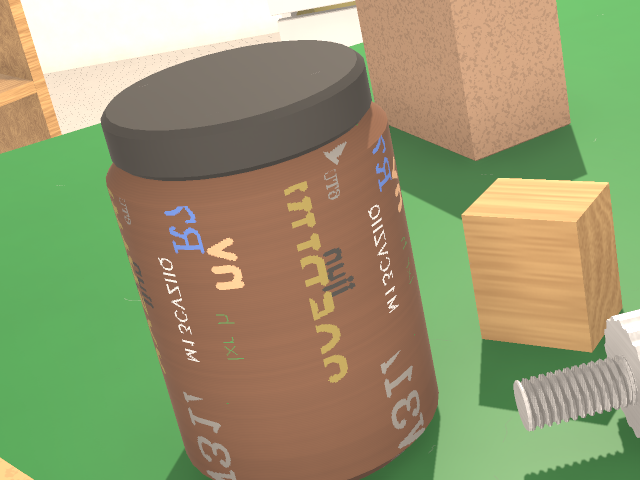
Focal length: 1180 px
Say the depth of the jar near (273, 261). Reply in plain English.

The jar near (273, 261) sits about 324mm away.

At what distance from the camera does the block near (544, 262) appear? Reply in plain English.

Around 396mm.

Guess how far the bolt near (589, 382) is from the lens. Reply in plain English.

It's about 345mm away.

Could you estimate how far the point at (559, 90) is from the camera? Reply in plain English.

The camera is 589mm from the point at (559, 90).

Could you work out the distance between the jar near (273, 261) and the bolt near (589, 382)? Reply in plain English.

About 100mm.

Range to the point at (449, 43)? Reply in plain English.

Estimated at 560mm.

